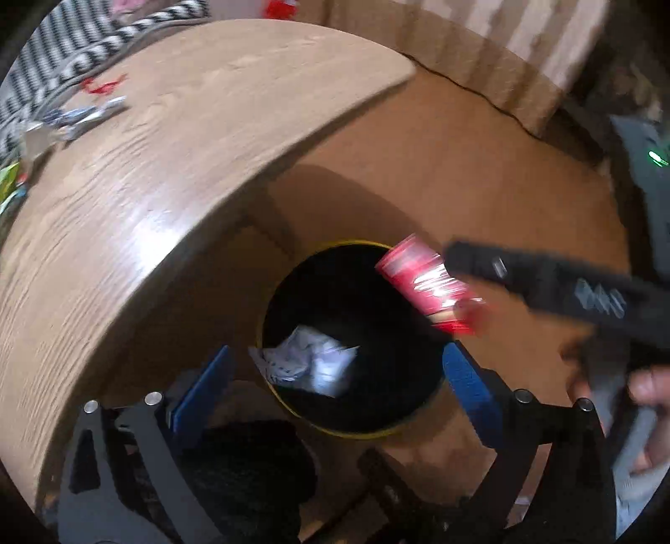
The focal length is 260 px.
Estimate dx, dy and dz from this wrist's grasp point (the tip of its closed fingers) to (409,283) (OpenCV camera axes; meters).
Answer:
(0.061, -0.025, 0.075)

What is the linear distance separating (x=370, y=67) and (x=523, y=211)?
961mm

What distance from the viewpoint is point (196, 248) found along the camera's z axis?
0.13 m

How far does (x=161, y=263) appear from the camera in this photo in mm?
111

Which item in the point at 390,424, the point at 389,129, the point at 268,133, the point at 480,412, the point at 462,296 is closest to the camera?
the point at 480,412

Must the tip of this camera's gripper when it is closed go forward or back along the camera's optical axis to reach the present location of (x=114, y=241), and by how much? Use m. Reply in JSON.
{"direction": "back", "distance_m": 0.020}

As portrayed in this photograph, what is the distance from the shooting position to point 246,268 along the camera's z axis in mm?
641

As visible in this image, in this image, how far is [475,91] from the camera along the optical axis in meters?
1.15

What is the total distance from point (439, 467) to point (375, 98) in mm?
792

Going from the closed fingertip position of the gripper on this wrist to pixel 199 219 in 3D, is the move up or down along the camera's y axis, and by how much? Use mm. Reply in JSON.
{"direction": "up", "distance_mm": 62}

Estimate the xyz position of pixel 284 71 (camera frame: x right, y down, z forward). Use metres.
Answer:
(-0.051, -0.197, 0.194)

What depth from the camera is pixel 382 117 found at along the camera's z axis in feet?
3.02

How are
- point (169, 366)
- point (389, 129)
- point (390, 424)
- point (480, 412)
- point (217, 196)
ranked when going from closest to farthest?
point (480, 412) → point (217, 196) → point (390, 424) → point (169, 366) → point (389, 129)

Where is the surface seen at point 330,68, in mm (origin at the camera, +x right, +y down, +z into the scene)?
(-6, -207, 203)

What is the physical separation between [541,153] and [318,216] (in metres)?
1.46

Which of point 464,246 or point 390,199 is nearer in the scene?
point 464,246

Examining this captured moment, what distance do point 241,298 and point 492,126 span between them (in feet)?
4.82

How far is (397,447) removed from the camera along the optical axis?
20.55 inches

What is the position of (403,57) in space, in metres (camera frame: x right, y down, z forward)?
(0.091, -0.290, 0.249)

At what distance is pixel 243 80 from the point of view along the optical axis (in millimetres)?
183

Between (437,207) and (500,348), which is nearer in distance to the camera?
(500,348)

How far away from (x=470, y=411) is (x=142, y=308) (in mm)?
163

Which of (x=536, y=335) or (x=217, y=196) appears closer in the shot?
(x=217, y=196)

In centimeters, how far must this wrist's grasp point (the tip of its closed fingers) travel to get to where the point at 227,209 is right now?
9.3

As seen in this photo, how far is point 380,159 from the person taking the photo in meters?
0.82

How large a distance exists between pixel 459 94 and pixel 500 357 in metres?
1.44

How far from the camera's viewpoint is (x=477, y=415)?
2.77 inches
